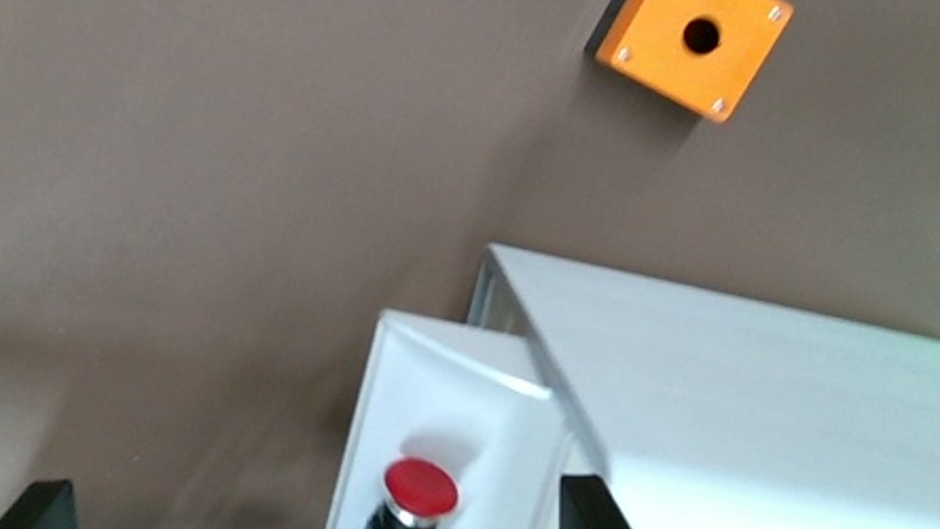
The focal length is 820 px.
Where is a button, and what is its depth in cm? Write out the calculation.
Position in the image: (418, 491)
Edge pixels: (389, 468), (453, 508)
Size in pixels = √((453 − 389)² + (508 − 468)²) = 75 px
Real size ≈ 3.6 cm
Distance = focal length × real size / size in pixels = 820 × 3.6 / 75 = 39.4 cm
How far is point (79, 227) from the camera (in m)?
0.546
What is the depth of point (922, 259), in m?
0.556
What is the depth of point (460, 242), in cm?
55.0
